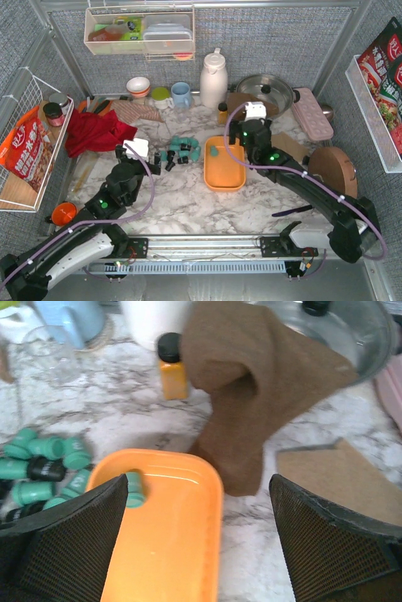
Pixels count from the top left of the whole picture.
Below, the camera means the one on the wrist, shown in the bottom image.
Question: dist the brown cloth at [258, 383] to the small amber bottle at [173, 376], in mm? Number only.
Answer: 144

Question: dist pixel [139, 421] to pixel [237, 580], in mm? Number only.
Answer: 276

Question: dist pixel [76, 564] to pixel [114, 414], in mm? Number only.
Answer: 347

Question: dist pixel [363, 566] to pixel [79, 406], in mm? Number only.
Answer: 434

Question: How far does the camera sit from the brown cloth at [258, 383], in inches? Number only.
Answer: 10.2

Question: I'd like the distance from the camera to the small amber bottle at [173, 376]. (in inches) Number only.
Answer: 14.0

